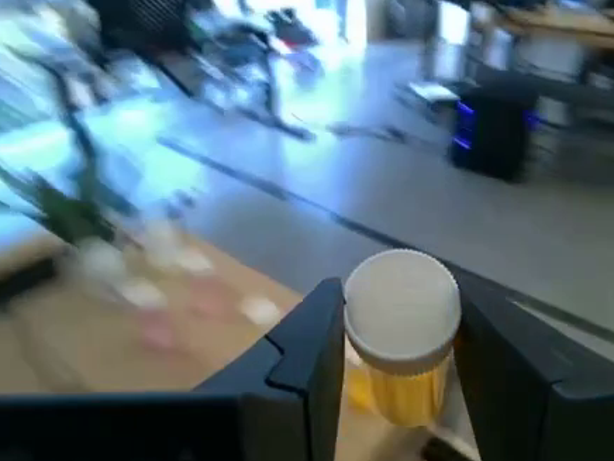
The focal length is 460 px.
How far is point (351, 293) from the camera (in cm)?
9.7
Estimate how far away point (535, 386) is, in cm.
6.2
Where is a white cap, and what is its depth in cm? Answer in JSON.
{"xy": [402, 295], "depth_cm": 9.5}
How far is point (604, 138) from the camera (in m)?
3.16
